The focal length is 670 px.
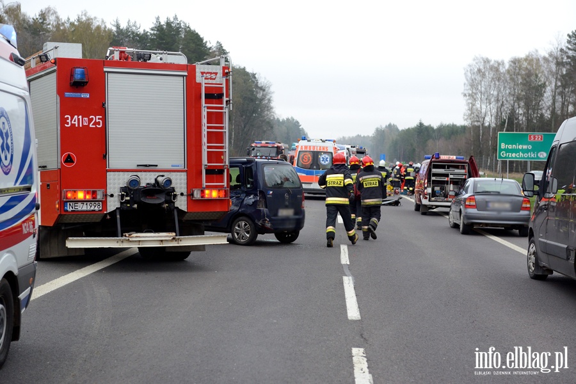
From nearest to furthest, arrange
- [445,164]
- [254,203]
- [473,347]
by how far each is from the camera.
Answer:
[473,347], [254,203], [445,164]

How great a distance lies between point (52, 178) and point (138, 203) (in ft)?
4.38

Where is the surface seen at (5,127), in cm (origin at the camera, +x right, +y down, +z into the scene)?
(-219, -50, 521)

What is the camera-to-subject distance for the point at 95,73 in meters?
10.2

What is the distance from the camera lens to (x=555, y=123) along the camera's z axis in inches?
2825

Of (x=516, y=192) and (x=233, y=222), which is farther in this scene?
(x=516, y=192)

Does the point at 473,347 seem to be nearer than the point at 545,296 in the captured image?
Yes

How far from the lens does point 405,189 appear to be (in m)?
41.2

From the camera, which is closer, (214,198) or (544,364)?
(544,364)

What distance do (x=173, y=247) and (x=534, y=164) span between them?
72.8 metres

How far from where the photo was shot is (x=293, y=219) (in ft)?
46.4

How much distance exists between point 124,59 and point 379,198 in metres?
6.88

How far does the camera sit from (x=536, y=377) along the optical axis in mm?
5371

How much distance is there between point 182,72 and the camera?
34.7ft

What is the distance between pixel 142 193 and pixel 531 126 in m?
74.9

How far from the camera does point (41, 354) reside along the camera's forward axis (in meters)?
5.73

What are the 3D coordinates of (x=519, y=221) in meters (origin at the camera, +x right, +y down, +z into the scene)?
(5.91, 0.74, 17.19)

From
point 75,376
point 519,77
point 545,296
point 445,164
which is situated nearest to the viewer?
point 75,376

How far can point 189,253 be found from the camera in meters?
11.8

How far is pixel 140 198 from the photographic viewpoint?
10352 millimetres

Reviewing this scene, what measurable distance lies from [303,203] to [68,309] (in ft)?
25.3

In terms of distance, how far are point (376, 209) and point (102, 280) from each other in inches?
306

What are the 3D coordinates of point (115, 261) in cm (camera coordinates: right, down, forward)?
(-297, 120, 1160)
